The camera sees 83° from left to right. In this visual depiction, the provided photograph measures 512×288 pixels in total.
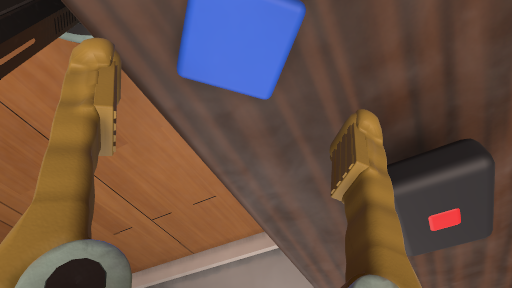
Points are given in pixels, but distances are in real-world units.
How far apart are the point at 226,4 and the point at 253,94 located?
0.175ft

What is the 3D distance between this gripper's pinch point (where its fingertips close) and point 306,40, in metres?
0.07

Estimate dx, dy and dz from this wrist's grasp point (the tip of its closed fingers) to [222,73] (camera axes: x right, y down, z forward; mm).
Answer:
(-12, -22, 34)

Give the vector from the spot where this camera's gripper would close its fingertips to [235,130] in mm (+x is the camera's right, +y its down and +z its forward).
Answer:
(-7, 9, 76)

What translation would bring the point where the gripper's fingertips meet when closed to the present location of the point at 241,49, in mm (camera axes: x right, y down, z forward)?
(0, -33, 25)

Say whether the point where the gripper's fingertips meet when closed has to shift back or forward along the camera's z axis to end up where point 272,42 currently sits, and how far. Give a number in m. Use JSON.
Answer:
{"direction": "forward", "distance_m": 0.023}

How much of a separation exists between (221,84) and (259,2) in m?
0.05

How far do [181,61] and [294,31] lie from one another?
0.07 metres

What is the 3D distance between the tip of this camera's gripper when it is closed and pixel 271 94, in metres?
0.05

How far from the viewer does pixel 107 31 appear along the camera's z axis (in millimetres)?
163

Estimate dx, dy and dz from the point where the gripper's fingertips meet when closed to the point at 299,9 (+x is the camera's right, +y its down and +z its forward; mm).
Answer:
(30, -50, 13)

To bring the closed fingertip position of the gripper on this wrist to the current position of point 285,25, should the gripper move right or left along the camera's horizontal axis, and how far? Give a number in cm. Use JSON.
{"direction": "right", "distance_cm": 2.3}

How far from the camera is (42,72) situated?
3.147 ft

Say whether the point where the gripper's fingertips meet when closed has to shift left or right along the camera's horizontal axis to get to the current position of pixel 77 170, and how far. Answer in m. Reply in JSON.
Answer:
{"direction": "left", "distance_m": 0.035}

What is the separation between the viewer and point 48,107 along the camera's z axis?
104.5 centimetres

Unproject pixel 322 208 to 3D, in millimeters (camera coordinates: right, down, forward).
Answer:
(62, 60, 271)

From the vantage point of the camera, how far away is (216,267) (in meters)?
1.65

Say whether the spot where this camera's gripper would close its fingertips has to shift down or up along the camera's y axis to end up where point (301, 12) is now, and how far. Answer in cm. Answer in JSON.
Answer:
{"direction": "up", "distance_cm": 4.9}

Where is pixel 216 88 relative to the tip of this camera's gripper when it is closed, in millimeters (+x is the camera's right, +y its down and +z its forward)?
(-18, -17, 53)

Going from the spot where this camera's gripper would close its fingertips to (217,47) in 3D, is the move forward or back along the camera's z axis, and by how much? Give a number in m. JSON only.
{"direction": "forward", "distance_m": 0.024}
